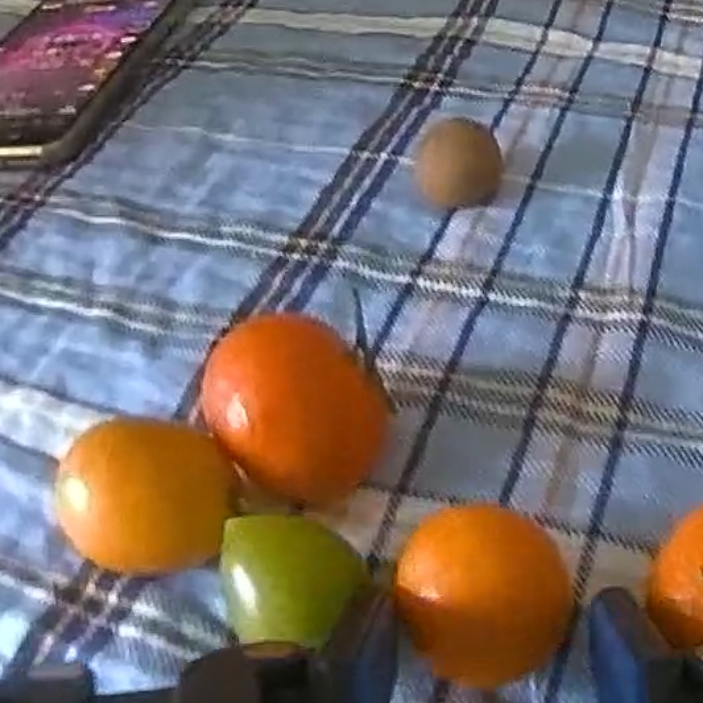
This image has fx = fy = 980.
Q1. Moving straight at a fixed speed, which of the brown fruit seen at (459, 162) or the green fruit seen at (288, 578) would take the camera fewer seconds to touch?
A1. The green fruit.

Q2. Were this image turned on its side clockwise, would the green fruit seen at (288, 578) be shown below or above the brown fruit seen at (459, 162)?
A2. Above.

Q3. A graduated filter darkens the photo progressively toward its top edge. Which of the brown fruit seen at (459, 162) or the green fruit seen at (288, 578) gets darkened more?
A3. The brown fruit.

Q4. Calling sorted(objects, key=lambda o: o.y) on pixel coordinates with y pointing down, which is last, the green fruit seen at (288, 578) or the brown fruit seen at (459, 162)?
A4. The green fruit.

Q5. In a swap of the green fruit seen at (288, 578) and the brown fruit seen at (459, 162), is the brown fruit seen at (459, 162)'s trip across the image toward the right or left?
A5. Left.

